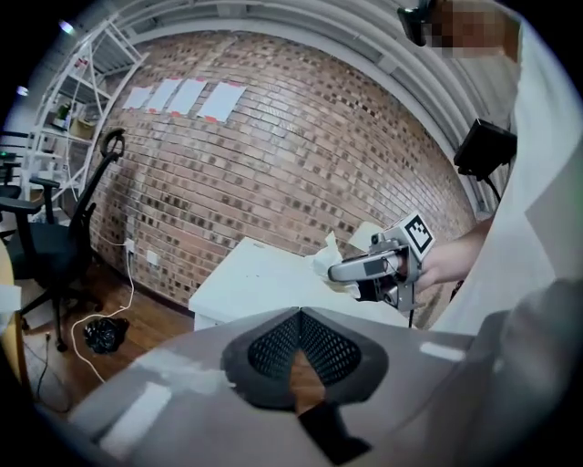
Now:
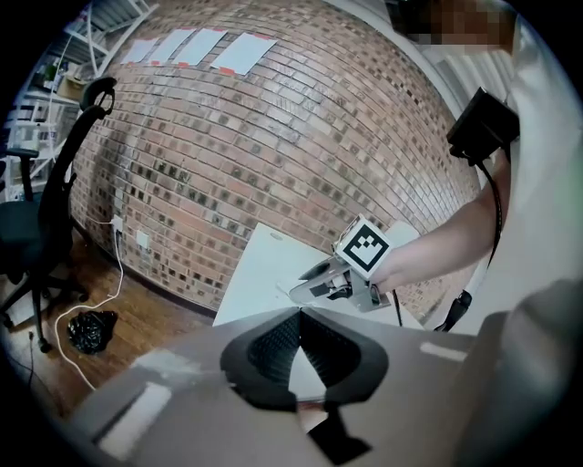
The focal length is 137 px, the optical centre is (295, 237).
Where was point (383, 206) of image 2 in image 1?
[350, 211]
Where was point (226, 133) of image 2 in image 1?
[215, 170]
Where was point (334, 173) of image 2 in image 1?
[302, 191]
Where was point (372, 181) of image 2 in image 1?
[336, 193]
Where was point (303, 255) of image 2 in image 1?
[281, 261]
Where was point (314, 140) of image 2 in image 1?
[282, 168]
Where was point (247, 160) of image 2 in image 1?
[233, 189]
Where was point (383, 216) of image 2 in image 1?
[351, 220]
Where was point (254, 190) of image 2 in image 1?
[240, 212]
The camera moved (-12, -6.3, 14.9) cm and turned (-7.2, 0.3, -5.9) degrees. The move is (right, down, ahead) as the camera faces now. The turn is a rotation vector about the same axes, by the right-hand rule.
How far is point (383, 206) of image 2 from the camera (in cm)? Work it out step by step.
Same point in image 1: (350, 211)
Lens distortion: too large to triangulate
Estimated depth ≈ 70.8 cm
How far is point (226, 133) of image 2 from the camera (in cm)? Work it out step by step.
Same point in image 1: (215, 170)
Lens distortion: too large to triangulate
Estimated depth ≈ 48.4 cm
